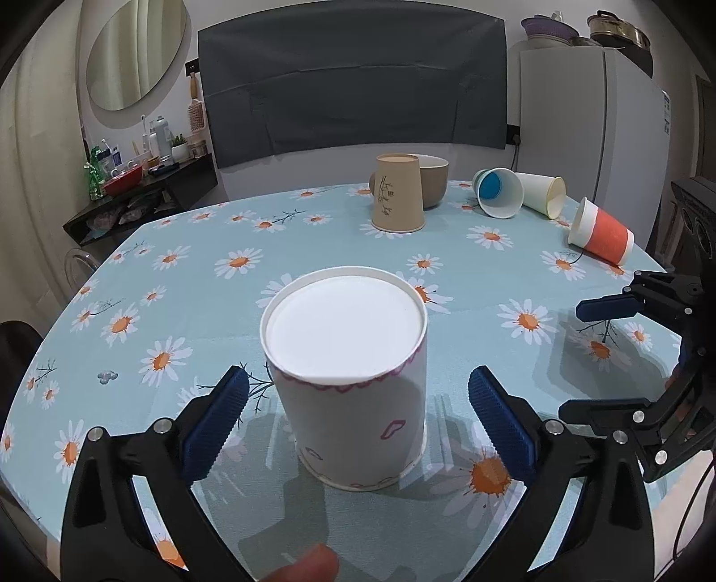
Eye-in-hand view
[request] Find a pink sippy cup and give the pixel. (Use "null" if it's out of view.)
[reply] null
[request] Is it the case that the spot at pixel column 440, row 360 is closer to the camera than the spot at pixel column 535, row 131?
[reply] yes
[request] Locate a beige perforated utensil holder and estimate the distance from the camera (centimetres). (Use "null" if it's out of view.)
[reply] null
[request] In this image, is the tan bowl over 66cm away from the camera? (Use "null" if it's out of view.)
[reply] no
